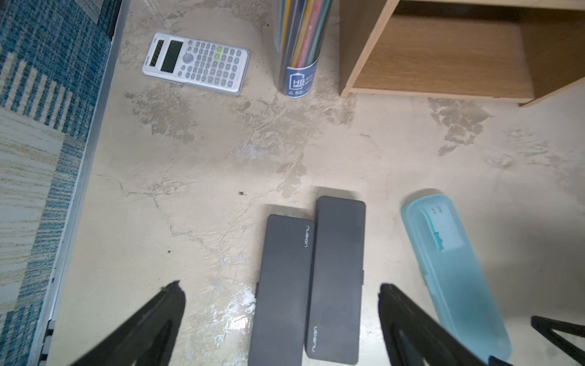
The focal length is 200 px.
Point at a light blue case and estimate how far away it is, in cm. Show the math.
Pixel: (470, 318)
Endpoints: (429, 293), (481, 271)
Apparent size = sqrt((481 - 429)^2 + (293 - 271)^2) = 56 px
True size: about 7.8 cm
Distance = focal length * true size / apparent size = 200 * 7.8 / 56 = 27.9 cm
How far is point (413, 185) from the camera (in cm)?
32.7
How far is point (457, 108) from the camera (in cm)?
35.2
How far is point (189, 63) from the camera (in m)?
0.35
